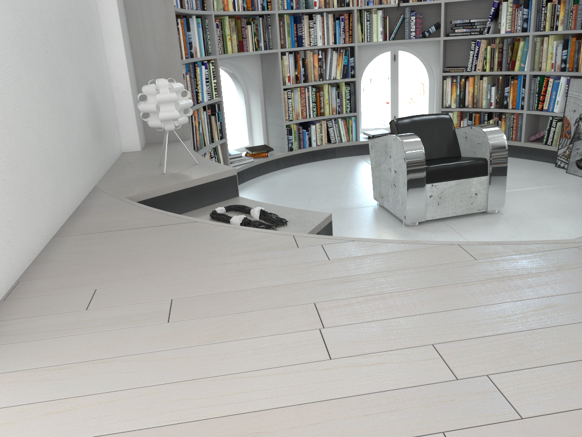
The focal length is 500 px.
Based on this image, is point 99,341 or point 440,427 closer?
point 440,427

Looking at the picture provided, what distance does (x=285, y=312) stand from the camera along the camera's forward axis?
137 centimetres

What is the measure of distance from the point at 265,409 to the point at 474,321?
0.58 metres

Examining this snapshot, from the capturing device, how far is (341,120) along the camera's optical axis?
5941 mm

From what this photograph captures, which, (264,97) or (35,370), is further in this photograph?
(264,97)

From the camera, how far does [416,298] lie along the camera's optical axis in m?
1.39

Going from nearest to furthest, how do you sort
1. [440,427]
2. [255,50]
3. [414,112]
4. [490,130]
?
1. [440,427]
2. [490,130]
3. [255,50]
4. [414,112]

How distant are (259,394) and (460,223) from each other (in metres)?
3.00

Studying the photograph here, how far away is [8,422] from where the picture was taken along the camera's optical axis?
1.03 meters

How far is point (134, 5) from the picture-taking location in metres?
3.59

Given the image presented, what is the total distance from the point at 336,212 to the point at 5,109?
2.81 metres

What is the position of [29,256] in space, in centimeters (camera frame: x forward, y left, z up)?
(180, 93, -19)

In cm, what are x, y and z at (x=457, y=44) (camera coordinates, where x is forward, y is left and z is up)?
(574, -189, 181)

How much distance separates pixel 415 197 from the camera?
366cm

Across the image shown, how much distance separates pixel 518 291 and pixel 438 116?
3.00 m

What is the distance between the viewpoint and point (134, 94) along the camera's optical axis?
142 inches

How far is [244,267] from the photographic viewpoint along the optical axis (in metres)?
1.65

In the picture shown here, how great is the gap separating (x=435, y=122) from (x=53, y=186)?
304cm

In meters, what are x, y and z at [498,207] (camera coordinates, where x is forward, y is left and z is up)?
(3.86, -1.59, -0.03)

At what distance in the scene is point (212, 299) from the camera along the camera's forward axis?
1.46m

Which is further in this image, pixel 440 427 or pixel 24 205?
pixel 24 205

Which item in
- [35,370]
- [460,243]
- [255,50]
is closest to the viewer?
[35,370]

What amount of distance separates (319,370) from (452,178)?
288 centimetres
